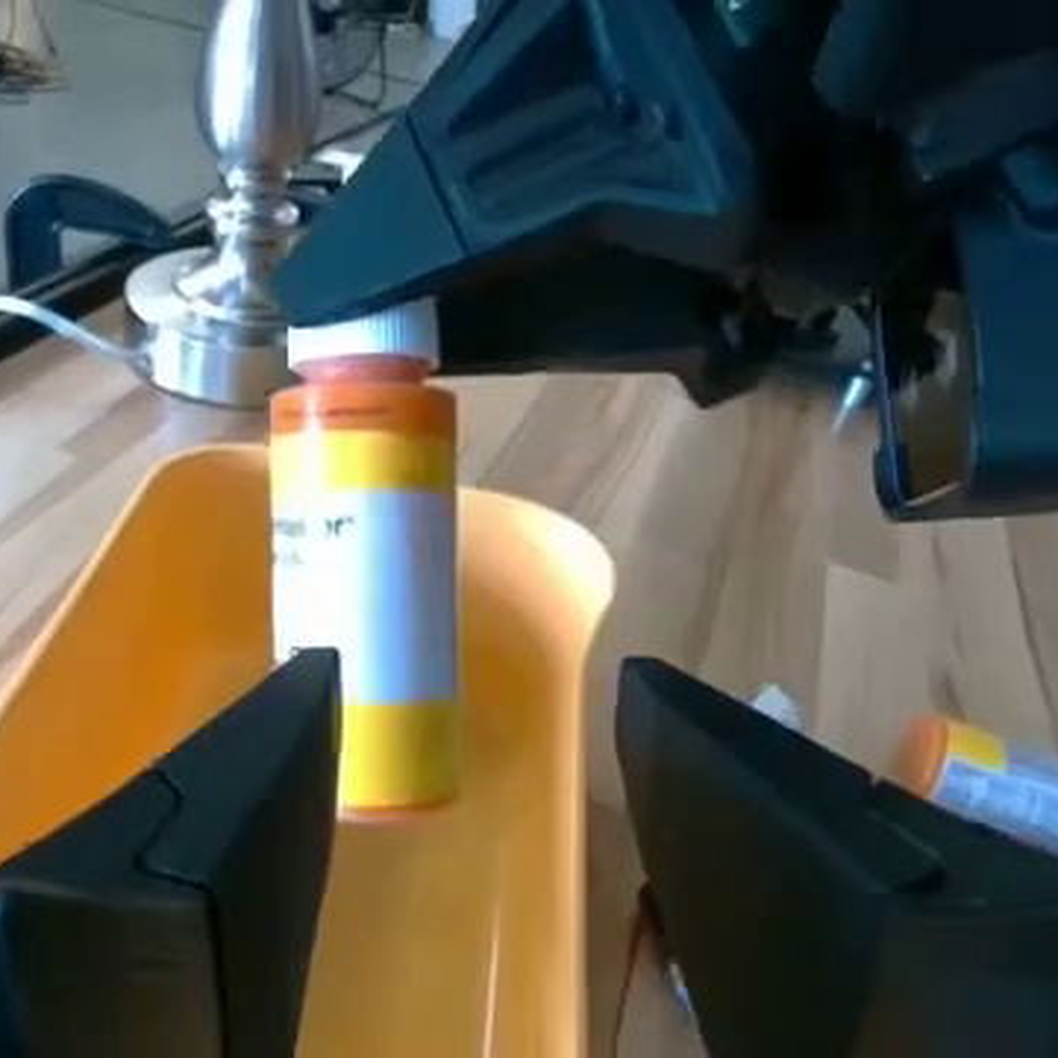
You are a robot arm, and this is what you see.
what is distance of the bottle at (x=360, y=589) to the camera
Answer: 15.7 cm or so.
Teleop here, how wide is the bottle at (x=360, y=589) so I can set the jaws?
Answer: Approximately 3.2 cm.
Work out how long the bottle at (x=360, y=589) is.
Answer: About 8.2 cm, I think.
